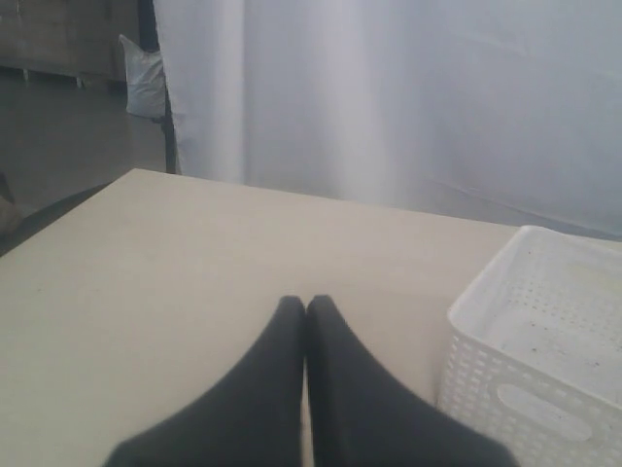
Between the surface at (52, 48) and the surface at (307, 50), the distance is 194.6 cm.
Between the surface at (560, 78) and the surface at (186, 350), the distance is 80.8 cm.
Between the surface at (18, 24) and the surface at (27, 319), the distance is 234.4 cm.
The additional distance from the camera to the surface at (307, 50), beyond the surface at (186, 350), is 44.3 cm.
